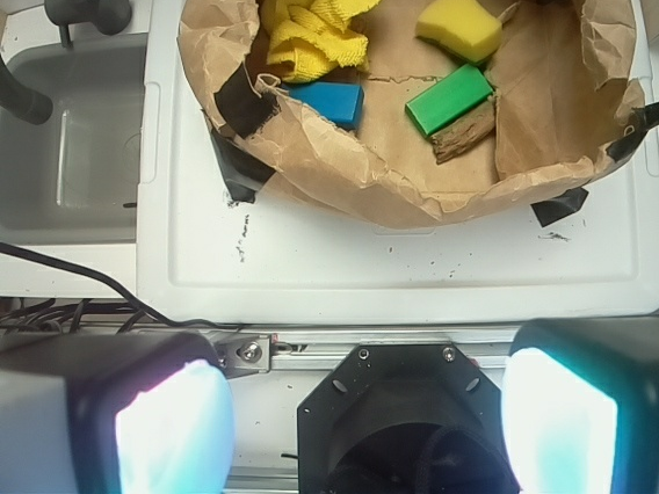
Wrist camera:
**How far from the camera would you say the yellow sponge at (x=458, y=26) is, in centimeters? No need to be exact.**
Looks like 27 cm.

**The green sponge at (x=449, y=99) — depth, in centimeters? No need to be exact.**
Somewhere near 29 cm.

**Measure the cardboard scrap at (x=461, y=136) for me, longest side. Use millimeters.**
Approximately 55 mm.

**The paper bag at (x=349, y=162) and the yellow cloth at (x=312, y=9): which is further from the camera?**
That's the yellow cloth.

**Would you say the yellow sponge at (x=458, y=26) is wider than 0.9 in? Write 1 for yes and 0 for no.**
1

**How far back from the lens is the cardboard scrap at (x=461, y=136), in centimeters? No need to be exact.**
I'd say 28 cm.

